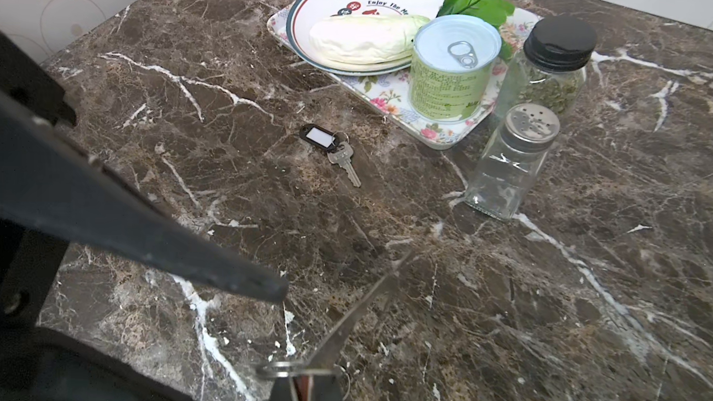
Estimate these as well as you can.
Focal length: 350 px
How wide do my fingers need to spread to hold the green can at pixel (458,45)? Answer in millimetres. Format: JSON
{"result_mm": 70}
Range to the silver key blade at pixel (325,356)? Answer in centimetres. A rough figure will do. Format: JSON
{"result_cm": 26}
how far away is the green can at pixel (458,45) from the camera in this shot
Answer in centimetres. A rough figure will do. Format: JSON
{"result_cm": 32}
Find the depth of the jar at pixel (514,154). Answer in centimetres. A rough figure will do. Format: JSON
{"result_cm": 24}
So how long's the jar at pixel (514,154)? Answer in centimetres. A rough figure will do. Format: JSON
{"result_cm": 9}
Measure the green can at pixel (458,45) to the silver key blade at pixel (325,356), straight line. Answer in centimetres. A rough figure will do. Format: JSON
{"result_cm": 28}
